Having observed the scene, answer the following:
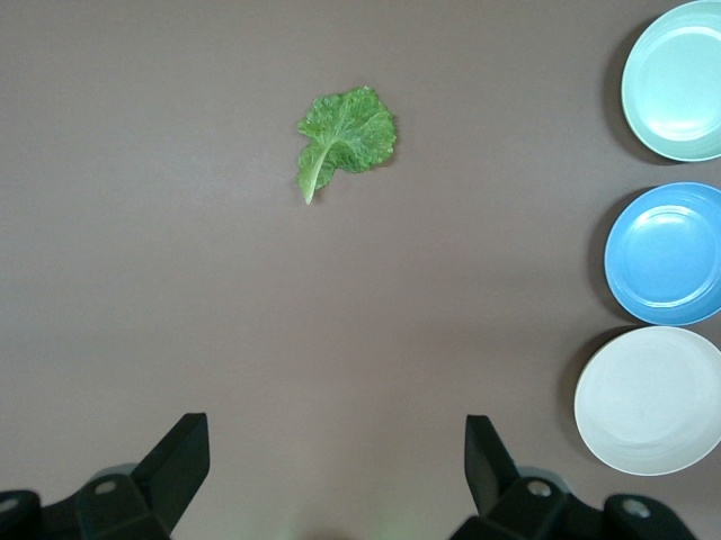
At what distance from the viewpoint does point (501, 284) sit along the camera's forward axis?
0.632 meters

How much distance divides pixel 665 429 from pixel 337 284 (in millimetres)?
540

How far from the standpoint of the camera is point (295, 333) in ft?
2.128

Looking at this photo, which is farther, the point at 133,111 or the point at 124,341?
the point at 124,341

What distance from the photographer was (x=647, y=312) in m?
0.622

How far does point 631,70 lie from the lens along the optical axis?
0.568 metres

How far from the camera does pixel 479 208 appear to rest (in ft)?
2.022

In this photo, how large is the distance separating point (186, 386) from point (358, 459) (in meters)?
0.288

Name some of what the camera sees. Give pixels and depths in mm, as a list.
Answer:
- lettuce [347, 136]: 593 mm

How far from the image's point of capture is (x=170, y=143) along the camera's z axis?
611 mm

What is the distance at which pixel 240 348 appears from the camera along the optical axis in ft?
2.145

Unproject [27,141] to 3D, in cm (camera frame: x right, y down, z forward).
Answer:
(-47.7, -19.0, 61.4)

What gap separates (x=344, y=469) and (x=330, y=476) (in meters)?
0.024

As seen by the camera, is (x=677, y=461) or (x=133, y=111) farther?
(x=677, y=461)

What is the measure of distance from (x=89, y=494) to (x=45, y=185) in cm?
67.6

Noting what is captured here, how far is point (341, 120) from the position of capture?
1.946 feet

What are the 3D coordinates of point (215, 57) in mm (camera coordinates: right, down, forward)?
(-203, -297, 592)
